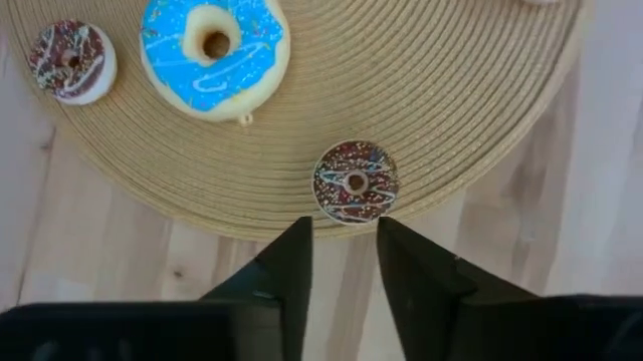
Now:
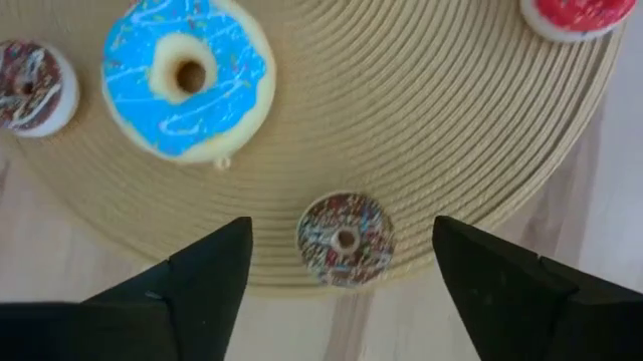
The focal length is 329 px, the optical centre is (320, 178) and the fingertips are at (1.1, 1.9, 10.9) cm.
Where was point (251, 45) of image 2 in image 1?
[270, 12]
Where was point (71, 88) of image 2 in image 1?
[111, 60]
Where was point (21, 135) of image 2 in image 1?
[68, 103]
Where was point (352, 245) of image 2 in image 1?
[361, 186]
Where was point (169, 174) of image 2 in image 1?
[199, 133]
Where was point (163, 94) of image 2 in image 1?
[194, 58]
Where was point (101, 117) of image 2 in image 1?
[136, 86]
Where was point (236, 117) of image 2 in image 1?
[259, 75]
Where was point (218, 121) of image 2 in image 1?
[243, 79]
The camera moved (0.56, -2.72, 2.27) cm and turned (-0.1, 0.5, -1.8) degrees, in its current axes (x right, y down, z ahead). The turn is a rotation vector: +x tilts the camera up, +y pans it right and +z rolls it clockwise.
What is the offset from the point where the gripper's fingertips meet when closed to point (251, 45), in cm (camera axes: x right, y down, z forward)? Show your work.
In image 1: (270, 12)
Lens distortion: small
Corrected for the turn = (270, 12) rotated by (0.1, -0.5, 1.8) degrees = (272, 10)
Shift in y = 10 - 45 = -35 px
Pixels from centre = 10 - 178 = -168 px
Depth = (focal length * move down - pixels from centre * move ahead) / shift = (329 * (-2.72) - (-168) * 2.27) / (-35) = (-894.88 - (-381.36)) / (-35) = -513.52 / (-35) = 14.7 cm
Right of the camera = (x - centre x) * depth / focal length = (251 - 320) * 14.7 / 329 = -3.1 cm
Down from the camera = (y - centre y) * depth / focal length = (45 - 178) * 14.7 / 329 = -5.9 cm
From the fingertips = (right, down, depth) - fingertips = (-3.1, -5.9, 14.7) - (1.1, 1.9, 10.9) = (-4.2, -7.8, 3.8) cm
Is that point where the fingertips would close? no
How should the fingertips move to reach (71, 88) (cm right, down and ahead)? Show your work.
In image 1: (111, 60)
Lens distortion: small
Corrected for the turn = (111, 60) rotated by (0.1, -0.5, 1.8) degrees = (111, 52)
Shift in x = 111 - 71 = 40 px
Pixels from centre = 111 - 320 = -209 px
Depth = (focal length * move right - pixels from centre * move ahead) / shift = (329 * 0.56 - (-209) * 2.27) / 40 = (184.24 - (-474.43)) / 40 = 658.67 / 40 = 16.5 cm
Right of the camera ~ -12.7 cm
Down from the camera ~ -4.6 cm
From the fingertips = (right, down, depth) - fingertips = (-12.7, -4.6, 16.5) - (1.1, 1.9, 10.9) = (-13.8, -6.5, 5.6) cm
Is that point where the fingertips would close? no
